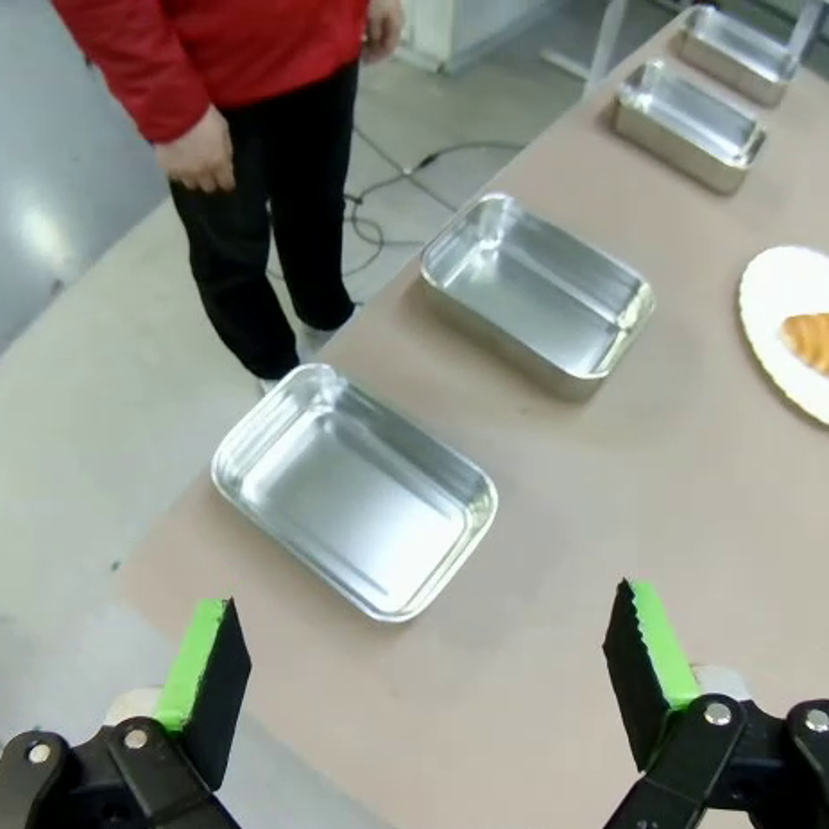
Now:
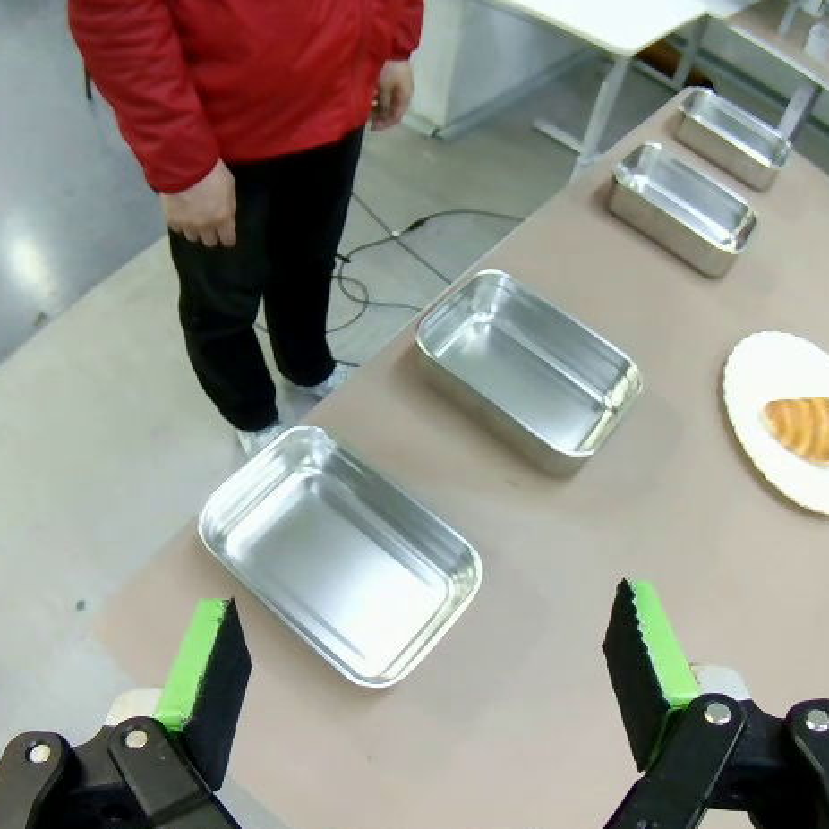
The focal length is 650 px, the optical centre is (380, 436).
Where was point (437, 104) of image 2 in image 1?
[440, 39]
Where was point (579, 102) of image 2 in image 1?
[585, 30]
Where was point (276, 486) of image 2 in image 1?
[289, 426]
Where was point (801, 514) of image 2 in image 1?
[824, 432]
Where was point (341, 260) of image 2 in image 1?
[352, 201]
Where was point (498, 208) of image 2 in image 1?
[510, 139]
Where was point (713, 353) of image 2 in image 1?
[727, 270]
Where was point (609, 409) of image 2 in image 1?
[623, 329]
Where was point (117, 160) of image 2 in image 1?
[120, 122]
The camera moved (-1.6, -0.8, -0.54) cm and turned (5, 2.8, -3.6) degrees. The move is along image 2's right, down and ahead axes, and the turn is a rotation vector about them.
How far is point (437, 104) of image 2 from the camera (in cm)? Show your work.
Same point in image 1: (440, 39)
Lens distortion: too large to triangulate
Depth ≈ 208.4 cm
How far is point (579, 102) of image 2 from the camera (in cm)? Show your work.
Same point in image 1: (585, 30)
Lens distortion: too large to triangulate
Depth ≈ 243.1 cm
